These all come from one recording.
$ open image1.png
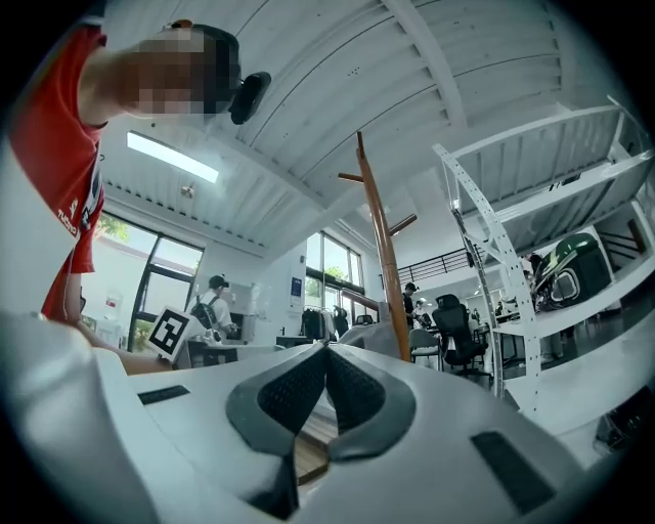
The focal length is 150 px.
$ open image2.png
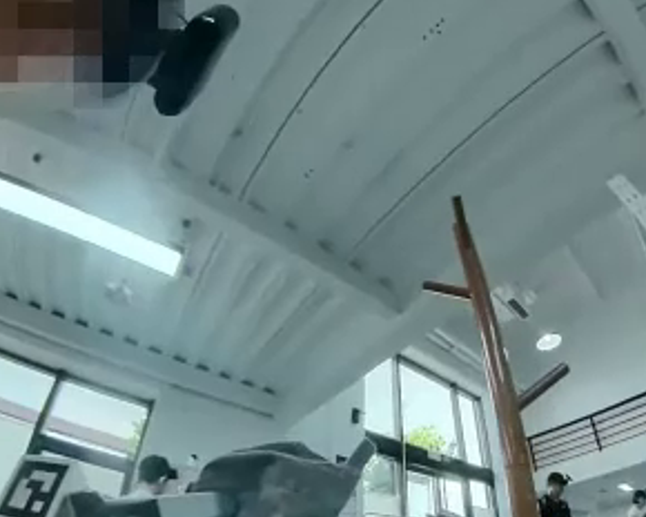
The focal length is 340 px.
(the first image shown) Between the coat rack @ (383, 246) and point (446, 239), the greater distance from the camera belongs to point (446, 239).
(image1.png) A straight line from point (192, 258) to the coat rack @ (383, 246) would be 11 ft long.
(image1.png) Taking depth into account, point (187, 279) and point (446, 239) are 25 ft apart.
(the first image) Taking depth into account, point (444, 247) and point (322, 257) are 15 ft apart.
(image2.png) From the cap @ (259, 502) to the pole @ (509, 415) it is 1 ft.
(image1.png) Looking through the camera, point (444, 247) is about 16 ft away.
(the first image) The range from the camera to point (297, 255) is 13 ft.
